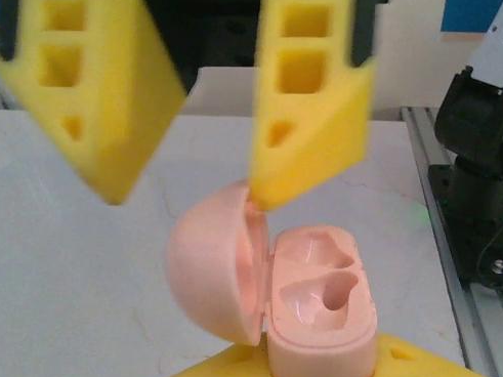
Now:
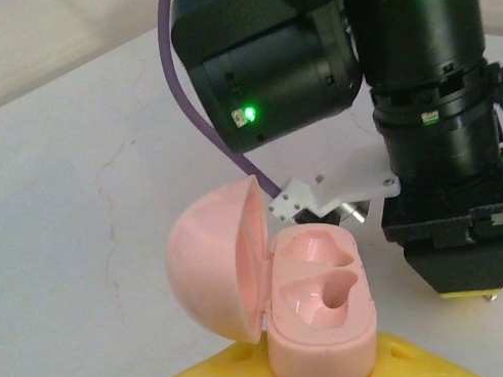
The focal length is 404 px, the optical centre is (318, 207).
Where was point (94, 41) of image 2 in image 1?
out of view
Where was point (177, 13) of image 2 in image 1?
moved
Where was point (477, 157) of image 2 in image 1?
moved
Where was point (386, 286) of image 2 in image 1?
out of view
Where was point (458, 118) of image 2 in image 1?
hidden
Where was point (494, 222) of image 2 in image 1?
hidden
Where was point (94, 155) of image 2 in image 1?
out of view
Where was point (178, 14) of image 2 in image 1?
moved
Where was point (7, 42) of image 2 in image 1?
out of view
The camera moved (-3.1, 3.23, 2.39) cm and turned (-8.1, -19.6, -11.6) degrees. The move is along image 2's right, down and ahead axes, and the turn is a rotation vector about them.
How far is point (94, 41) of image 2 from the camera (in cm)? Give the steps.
Match in image 1: out of view, so can't triangulate
Estimated depth ~ 62.8 cm
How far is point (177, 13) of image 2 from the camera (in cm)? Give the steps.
Match in image 1: it moved, so can't triangulate
Estimated depth ~ 14.9 cm
